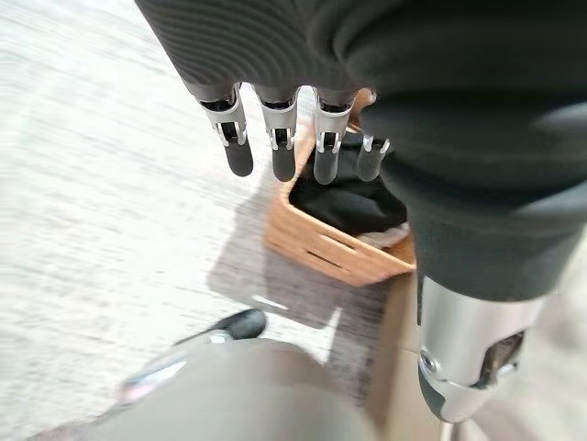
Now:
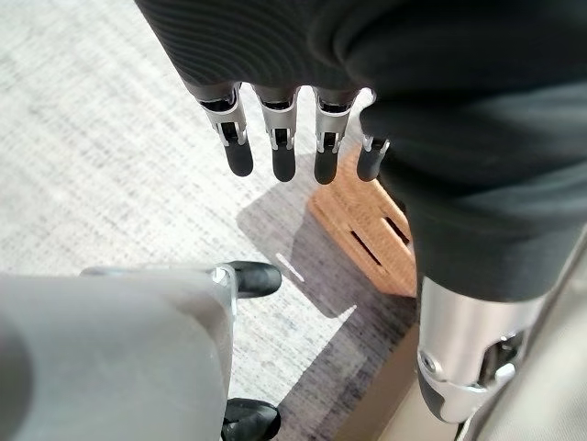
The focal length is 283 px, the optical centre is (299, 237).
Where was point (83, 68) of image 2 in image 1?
[14, 215]
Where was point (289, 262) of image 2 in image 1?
[267, 299]
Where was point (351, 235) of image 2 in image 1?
[309, 254]
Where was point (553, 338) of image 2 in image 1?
hidden
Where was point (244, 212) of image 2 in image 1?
[211, 274]
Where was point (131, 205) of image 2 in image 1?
[107, 315]
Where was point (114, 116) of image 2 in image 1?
[59, 245]
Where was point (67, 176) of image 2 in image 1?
[39, 317]
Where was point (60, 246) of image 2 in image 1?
[59, 381]
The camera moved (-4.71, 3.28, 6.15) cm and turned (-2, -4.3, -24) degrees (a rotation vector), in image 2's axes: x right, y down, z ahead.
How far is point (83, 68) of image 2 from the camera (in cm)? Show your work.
In image 1: (14, 215)
Lens distortion: small
Without the rotation = (14, 215) rotated by (2, 4.3, 24) degrees = (84, 103)
Shift in y = 103 - 68 = 35 px
Pixels from centre = 103 - 237 = -134 px
Depth = (focal length * move down - pixels from centre * move ahead) / shift = (283 * 3.28 - (-134) * 6.15) / 35 = (928.24 - (-824.1)) / 35 = 1752.34 / 35 = 50.1 cm
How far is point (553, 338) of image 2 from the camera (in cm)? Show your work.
In image 1: hidden, so can't triangulate
Estimated depth ≈ 37.6 cm
